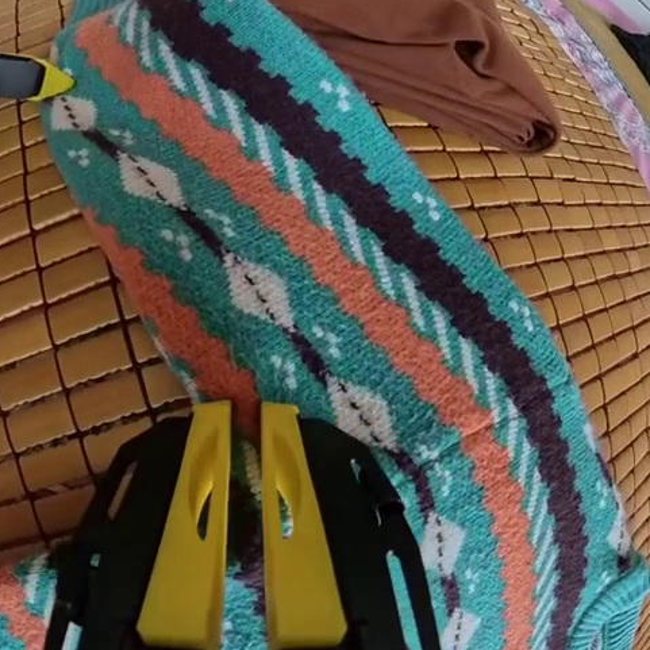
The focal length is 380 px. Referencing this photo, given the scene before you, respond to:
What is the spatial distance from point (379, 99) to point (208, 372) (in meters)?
0.204

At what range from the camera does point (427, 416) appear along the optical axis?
188 mm

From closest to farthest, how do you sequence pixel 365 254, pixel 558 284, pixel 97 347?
1. pixel 97 347
2. pixel 365 254
3. pixel 558 284

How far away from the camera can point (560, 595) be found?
20.3cm

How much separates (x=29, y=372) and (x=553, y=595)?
1.164ft

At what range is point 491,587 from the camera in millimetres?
184

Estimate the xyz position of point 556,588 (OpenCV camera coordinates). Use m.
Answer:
(0.176, 0.169, 0.203)

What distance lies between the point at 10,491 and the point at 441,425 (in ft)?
0.716

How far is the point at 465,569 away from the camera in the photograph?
18.0 cm

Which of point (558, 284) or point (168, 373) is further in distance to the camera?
point (558, 284)

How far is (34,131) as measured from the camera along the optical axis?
17.2cm

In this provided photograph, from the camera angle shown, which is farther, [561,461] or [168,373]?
[561,461]

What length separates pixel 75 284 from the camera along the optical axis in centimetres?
15.8

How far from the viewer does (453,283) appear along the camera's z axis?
8.01 inches

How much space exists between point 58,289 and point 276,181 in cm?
12.1

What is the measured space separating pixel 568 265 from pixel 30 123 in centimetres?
37.4

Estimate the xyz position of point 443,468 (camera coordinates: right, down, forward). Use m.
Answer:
(0.064, 0.071, 0.185)

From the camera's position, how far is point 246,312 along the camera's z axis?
0.171m

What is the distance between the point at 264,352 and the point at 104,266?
0.089m

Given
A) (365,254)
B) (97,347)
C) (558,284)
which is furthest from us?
(558,284)

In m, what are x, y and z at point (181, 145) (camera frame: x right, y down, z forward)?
(-0.070, -0.097, 0.182)

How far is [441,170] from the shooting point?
0.787 ft
